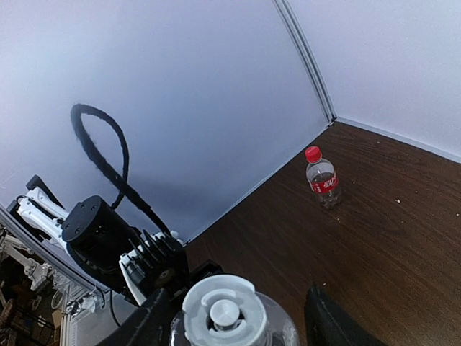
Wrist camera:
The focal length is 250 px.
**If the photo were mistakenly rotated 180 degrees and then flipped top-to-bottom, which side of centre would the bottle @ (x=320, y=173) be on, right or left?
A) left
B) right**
A

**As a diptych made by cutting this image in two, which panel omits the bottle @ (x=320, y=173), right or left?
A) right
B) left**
B

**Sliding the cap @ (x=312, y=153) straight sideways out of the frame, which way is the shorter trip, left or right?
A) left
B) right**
B

